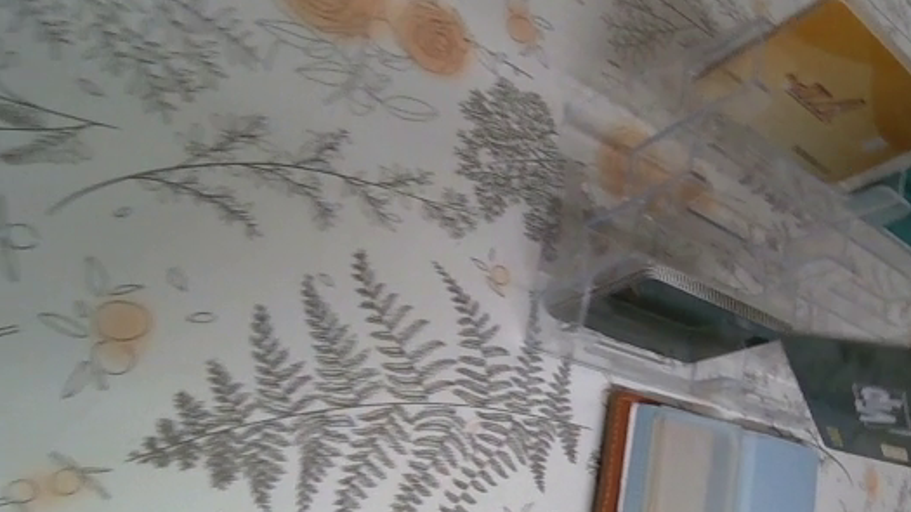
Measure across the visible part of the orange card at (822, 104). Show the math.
Real size ≈ 5.1 cm
Edges: (783, 146), (882, 42)
Size in pixels = √((882 − 783)² + (146 − 42)²) = 144 px
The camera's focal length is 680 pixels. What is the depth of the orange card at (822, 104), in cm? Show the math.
Depth = focal length × real size ÷ size in pixels = 680 × 5.1 ÷ 144 = 24.1 cm
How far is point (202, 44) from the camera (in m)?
0.198
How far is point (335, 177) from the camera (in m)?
0.221
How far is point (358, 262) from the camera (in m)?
0.224
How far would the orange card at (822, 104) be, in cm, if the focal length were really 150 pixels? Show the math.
Depth = focal length × real size ÷ size in pixels = 150 × 5.1 ÷ 144 = 5.3 cm
